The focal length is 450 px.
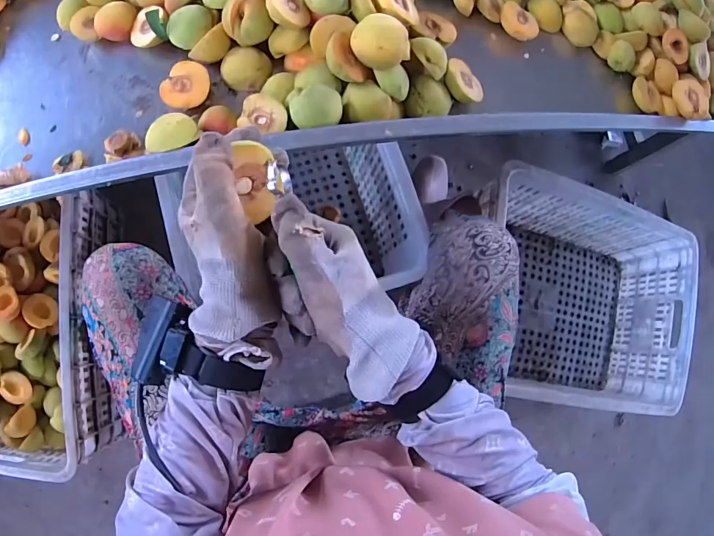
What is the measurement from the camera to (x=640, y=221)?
0.759m

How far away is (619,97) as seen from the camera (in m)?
0.604

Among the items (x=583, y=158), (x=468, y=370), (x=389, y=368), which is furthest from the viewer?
(x=583, y=158)

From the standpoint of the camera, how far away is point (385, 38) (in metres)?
0.435

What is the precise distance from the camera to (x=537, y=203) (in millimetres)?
798

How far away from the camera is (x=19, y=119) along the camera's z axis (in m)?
0.454

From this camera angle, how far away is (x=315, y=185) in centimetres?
89.3

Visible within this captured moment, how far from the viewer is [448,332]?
0.461 metres

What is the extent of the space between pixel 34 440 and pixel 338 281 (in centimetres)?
64.2

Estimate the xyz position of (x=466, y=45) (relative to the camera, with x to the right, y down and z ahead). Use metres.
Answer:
(0.170, -0.307, 0.572)

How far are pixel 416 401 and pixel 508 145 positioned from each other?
83.4 centimetres

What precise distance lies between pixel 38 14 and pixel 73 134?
0.831ft

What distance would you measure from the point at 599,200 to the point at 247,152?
0.660 m

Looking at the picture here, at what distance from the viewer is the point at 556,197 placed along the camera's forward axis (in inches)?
29.70

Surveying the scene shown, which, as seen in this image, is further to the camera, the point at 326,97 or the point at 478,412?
the point at 326,97

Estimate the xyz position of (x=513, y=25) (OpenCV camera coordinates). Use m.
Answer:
(0.240, -0.330, 0.545)

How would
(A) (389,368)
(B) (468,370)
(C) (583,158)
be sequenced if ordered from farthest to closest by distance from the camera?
(C) (583,158), (B) (468,370), (A) (389,368)

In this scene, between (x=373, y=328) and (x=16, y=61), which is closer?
(x=373, y=328)

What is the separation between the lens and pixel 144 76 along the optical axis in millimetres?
494

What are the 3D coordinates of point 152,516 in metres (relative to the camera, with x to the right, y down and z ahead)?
(-0.144, 0.192, 0.280)

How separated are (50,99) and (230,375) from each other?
18.09 inches

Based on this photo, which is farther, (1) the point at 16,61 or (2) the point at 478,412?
(1) the point at 16,61

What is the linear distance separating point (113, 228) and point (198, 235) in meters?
0.597
